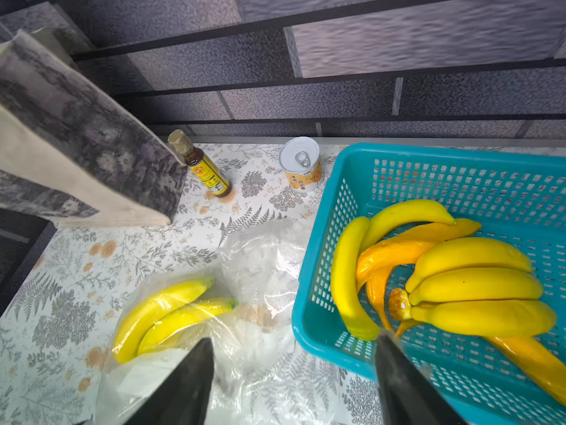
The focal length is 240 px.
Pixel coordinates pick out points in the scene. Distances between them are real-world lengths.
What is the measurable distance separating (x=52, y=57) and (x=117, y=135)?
125 mm

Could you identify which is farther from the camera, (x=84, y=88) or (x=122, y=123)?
(x=122, y=123)

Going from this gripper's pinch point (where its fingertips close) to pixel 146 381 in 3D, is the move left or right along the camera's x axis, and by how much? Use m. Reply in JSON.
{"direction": "left", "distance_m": 0.180}

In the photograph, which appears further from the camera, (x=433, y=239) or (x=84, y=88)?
(x=84, y=88)

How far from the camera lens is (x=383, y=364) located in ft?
0.249

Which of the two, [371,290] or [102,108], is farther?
[102,108]

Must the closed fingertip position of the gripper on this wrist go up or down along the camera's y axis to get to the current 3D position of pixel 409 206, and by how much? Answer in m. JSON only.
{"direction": "up", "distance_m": 0.060}

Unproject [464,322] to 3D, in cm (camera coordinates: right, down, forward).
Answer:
(18.4, 10.3, 23.2)

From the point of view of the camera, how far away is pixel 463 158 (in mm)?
289

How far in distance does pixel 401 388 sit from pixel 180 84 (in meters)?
0.618

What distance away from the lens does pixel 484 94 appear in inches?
14.63

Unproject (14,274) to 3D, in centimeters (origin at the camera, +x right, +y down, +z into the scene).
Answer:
(-64.1, 13.8, 59.0)

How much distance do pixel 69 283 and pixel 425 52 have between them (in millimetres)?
784

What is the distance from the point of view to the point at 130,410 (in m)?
0.308

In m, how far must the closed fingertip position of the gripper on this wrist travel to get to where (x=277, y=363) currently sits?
0.290

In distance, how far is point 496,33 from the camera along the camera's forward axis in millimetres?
307

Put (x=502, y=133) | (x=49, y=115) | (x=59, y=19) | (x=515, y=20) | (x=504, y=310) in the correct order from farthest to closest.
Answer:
(x=59, y=19)
(x=502, y=133)
(x=49, y=115)
(x=515, y=20)
(x=504, y=310)

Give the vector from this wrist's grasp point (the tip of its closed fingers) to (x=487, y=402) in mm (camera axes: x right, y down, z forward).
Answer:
(179, 107, 109)

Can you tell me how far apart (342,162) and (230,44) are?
0.291m

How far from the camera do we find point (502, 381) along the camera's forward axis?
26.0 cm

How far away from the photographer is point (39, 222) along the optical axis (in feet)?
2.077

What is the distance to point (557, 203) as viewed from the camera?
28.4 cm

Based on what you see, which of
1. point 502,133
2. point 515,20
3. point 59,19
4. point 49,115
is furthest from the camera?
point 59,19

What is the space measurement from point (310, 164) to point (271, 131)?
20.2 centimetres

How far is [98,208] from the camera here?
482mm

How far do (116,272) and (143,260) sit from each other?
6.5 cm

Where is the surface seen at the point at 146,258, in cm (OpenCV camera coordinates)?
(-27.9, 8.7, 49.7)
